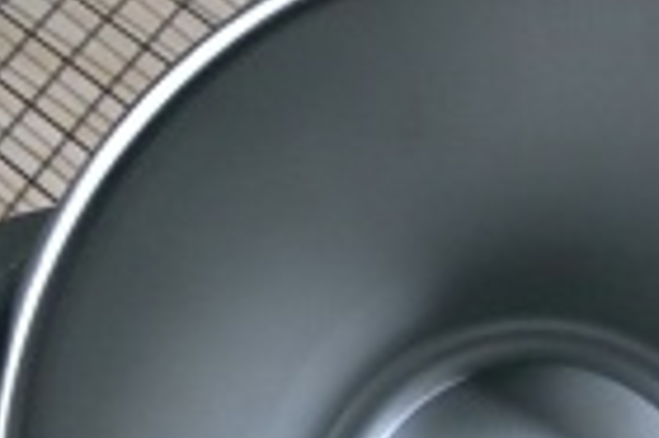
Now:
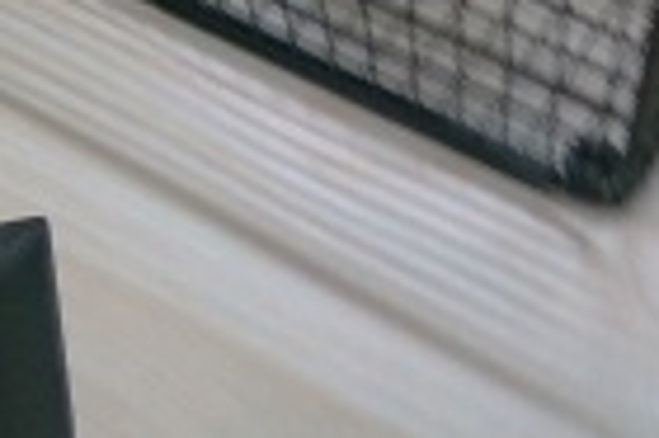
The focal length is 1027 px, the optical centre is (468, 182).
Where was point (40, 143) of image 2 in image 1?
out of view
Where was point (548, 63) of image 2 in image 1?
out of view
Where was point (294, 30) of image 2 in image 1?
out of view
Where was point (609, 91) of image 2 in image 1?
out of view
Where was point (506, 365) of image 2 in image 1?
out of view
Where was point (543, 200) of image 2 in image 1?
out of view
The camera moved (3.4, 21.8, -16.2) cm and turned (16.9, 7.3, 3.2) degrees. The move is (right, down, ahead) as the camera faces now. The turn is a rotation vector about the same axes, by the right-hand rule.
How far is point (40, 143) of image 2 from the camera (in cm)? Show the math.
In image 1: out of view, so can't triangulate
Depth by eye ≈ 28.1 cm
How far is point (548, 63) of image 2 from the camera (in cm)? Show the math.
In image 1: out of view, so can't triangulate
Depth by eye ≈ 29.1 cm
